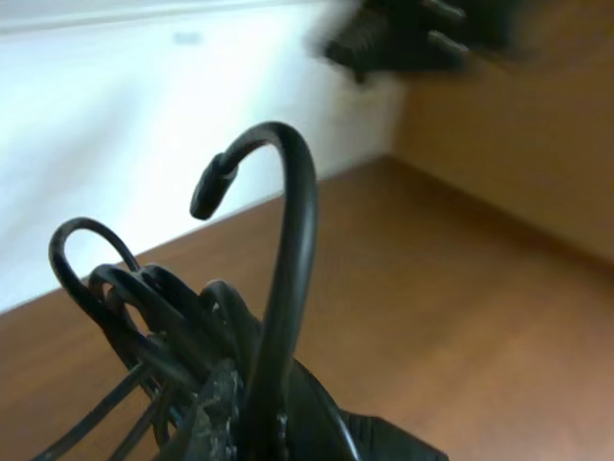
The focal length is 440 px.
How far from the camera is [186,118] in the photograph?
0.645 metres

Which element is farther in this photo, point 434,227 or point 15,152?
point 434,227

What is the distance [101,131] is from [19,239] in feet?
0.596

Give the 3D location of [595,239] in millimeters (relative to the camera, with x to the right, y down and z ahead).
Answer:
(548, 18, 879)

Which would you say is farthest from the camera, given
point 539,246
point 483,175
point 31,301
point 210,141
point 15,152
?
point 483,175

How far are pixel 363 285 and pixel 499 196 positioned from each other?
17.58 inches

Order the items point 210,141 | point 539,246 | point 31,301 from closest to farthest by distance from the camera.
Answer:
1. point 31,301
2. point 210,141
3. point 539,246

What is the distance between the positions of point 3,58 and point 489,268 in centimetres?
78.9

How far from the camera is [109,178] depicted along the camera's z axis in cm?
60.0

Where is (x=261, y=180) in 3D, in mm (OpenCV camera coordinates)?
(-90, -96, 844)

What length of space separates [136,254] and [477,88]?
29.72 inches

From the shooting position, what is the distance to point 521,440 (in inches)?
21.55

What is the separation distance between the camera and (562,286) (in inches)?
31.27

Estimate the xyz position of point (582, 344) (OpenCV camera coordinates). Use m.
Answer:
(0.412, 0.172, 0.691)

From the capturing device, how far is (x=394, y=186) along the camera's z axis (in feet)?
3.296

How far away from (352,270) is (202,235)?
272 millimetres

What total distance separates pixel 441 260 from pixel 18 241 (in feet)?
2.230

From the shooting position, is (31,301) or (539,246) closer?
(31,301)

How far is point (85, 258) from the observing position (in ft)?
2.087

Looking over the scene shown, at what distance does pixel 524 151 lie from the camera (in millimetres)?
915

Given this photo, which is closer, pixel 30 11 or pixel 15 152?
pixel 30 11

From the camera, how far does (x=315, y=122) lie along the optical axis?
2.863 feet

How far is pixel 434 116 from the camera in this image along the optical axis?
1028 millimetres
